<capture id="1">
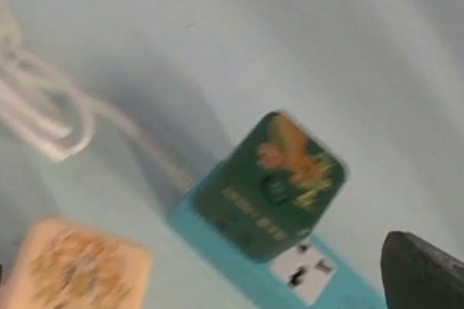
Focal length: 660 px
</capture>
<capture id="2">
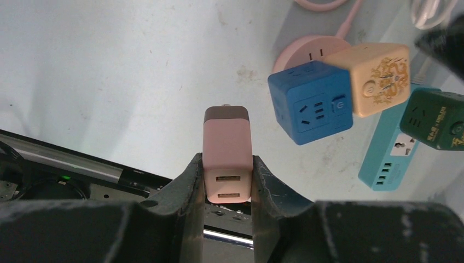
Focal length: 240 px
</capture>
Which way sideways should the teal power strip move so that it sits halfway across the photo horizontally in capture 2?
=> Left.
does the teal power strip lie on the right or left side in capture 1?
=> Right.
